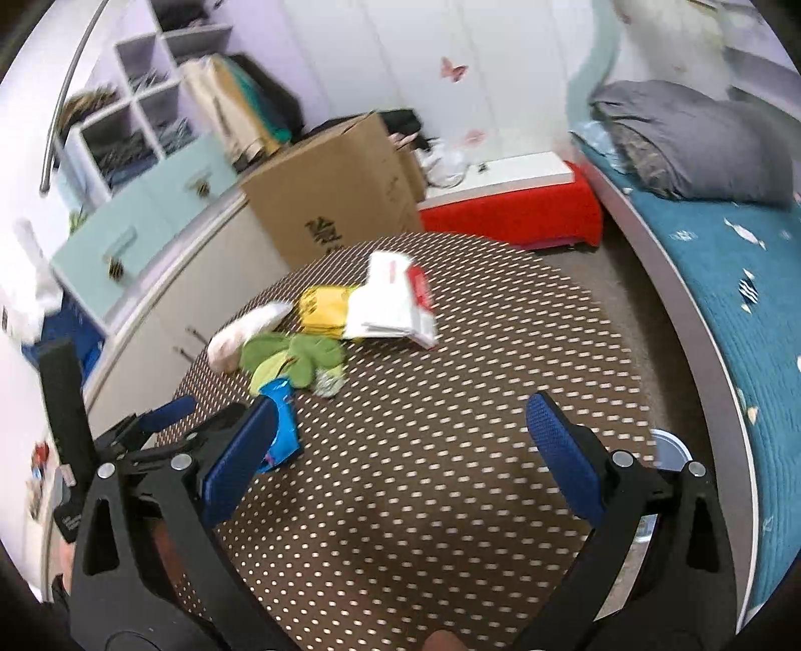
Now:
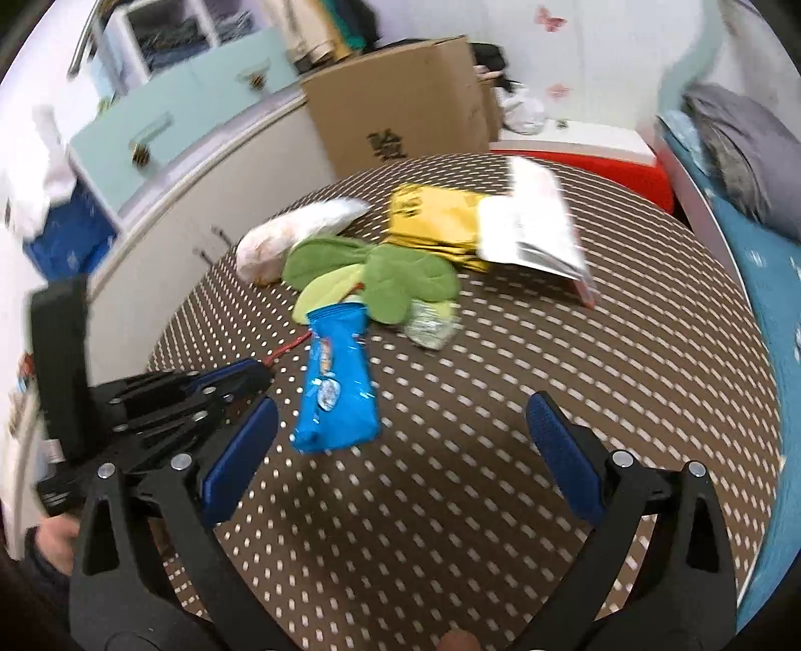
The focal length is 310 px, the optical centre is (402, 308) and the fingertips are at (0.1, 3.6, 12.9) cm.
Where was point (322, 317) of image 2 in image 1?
[266, 389]
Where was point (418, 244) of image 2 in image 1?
[320, 328]
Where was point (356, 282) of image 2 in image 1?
[283, 363]
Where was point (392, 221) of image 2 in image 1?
[303, 317]
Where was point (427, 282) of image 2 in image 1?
[324, 355]
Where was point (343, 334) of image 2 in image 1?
[278, 398]
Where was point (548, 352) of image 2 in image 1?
[402, 386]
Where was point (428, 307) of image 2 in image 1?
[327, 371]
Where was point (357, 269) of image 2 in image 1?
[283, 354]
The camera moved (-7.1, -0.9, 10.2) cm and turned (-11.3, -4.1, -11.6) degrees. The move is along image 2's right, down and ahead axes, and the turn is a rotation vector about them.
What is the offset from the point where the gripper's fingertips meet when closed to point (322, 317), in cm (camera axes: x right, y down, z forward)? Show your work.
Match in image 1: (266, 389)
Lens distortion: too large to triangulate
Depth by eye ≈ 20.2 cm
Right of the camera = (x − centre x) × depth ÷ focal length = (322 − 402) × 20.2 ÷ 310 = -5.2 cm
Down from the camera = (y − centre y) × depth ÷ focal length = (317 − 308) × 20.2 ÷ 310 = 0.6 cm
Offset = (right, down, depth) − fingertips = (-5.2, 0.6, 20.2) − (0.1, 3.6, 12.9) = (-5.3, -3.0, 7.3) cm
Between the fingers? no
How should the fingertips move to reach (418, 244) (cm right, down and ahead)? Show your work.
Match in image 1: (320, 328)
Lens distortion: small
With the camera's turn undone = (320, 328) rotated by (11.3, 4.1, 11.6) degrees = (346, 252)
Shift in x = 346 − 418 = -72 px
Pixels from centre = 346 − 402 = -56 px
Depth = (focal length × move right − pixels from centre × move ahead) ÷ shift = (310 × (-7.1) − (-56) × 10.2) ÷ (-72) = (-2201 − (-571.2)) ÷ (-72) = -1629.8 ÷ (-72) = 22.6 cm
Right of the camera = (x − centre x) × depth ÷ focal length = (418 − 402) × 22.6 ÷ 310 = 1.2 cm
Down from the camera = (y − centre y) × depth ÷ focal length = (244 − 308) × 22.6 ÷ 310 = -4.7 cm
Offset = (right, down, depth) − fingertips = (1.2, -4.7, 22.6) − (0.1, 3.6, 12.9) = (1.1, -8.3, 9.7) cm
Between the fingers? no
